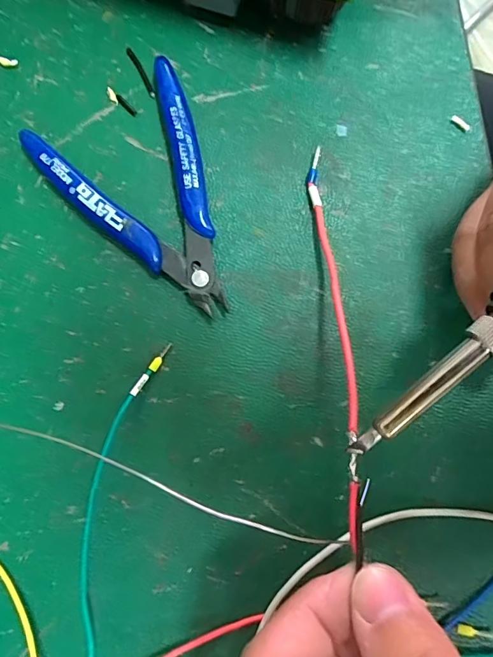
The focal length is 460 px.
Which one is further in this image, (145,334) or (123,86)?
(123,86)

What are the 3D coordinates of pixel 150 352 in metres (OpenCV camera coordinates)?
(-0.042, 0.010, 0.200)

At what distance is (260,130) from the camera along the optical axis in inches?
8.59

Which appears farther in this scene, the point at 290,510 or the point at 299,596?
the point at 290,510

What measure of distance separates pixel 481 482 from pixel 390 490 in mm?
39

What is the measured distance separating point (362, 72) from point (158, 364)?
0.564ft

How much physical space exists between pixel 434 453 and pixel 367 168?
13.1 cm

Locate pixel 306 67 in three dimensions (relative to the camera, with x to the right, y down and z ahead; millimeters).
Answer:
(29, -128, 223)

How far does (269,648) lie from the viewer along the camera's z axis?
0.403ft

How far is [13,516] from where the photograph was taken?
189 millimetres

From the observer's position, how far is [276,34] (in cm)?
22.8

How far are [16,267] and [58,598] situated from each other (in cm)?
14.2

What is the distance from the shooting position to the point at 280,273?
20.6cm

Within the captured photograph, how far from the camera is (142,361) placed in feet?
0.654

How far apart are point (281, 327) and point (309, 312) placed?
0.047 ft

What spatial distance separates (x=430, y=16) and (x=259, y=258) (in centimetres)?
15.1

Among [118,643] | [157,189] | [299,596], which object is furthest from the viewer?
[157,189]

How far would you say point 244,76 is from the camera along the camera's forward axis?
0.733 feet

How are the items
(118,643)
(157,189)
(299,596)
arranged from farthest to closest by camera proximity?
(157,189) → (118,643) → (299,596)

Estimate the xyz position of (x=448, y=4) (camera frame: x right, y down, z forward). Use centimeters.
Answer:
(10.1, -16.3, 22.9)

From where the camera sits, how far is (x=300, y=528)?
0.609 feet

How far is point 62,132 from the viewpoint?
0.723 feet

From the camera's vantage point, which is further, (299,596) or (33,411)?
(33,411)
